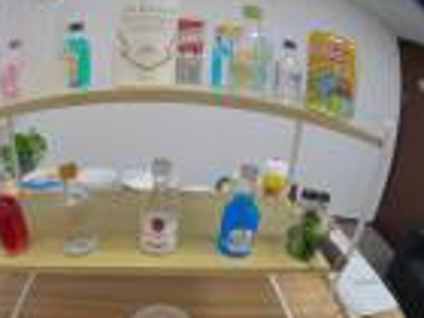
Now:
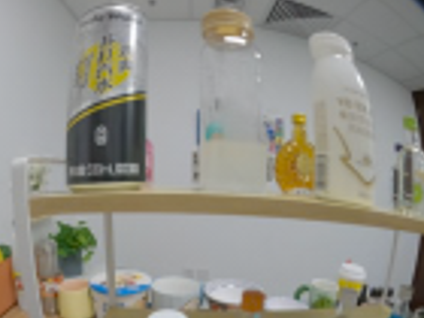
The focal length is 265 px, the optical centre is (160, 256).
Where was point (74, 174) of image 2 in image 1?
out of view
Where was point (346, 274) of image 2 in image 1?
[270, 170]
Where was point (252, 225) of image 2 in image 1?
[207, 124]
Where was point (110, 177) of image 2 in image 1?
out of view
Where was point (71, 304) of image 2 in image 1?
hidden
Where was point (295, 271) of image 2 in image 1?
hidden
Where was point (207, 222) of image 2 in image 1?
[160, 121]
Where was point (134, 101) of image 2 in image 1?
out of view
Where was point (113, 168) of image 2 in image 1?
out of view
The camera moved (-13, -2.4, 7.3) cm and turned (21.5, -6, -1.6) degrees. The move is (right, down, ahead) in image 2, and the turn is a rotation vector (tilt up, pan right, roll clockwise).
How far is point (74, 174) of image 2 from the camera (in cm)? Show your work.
In image 1: out of view, so can't triangulate
Depth by eye ≈ 15.3 cm
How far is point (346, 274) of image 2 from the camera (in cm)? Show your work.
In image 1: (270, 170)
Lens distortion: too large to triangulate
Depth by eye ≈ 58.9 cm
